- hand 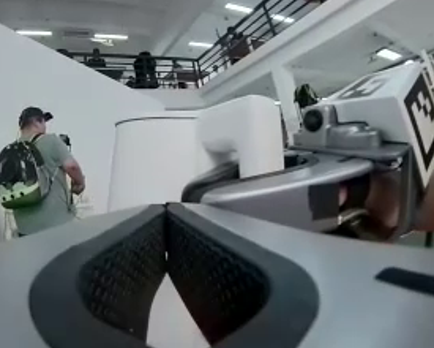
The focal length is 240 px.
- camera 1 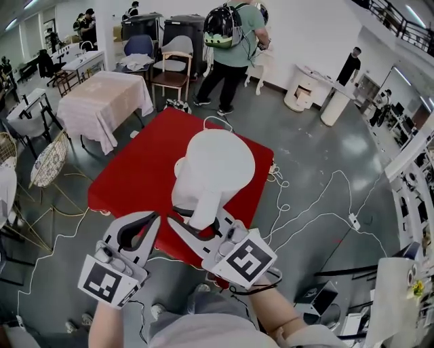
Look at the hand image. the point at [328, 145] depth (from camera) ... 0.18 meters
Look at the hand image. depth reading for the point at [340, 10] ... 2.59 meters
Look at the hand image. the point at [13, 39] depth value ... 1.97 meters
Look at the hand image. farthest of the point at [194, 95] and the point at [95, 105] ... the point at [194, 95]
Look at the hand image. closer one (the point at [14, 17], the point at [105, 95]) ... the point at [105, 95]
